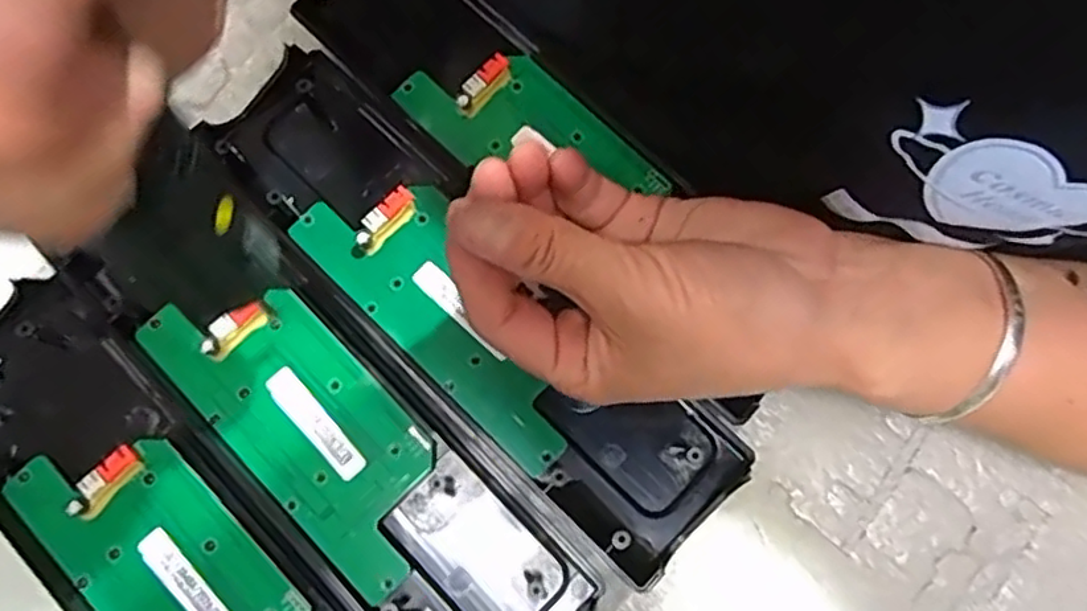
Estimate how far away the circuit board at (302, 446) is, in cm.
28.4
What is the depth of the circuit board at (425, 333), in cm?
29.5
